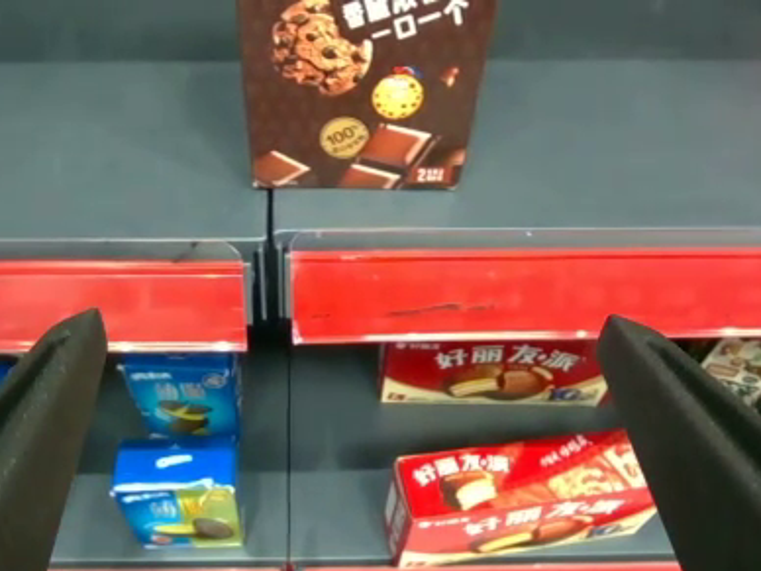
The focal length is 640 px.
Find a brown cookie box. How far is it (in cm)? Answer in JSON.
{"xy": [361, 89], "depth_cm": 25.7}
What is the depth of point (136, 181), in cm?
29.7
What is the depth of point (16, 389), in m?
0.10
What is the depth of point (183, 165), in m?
0.30
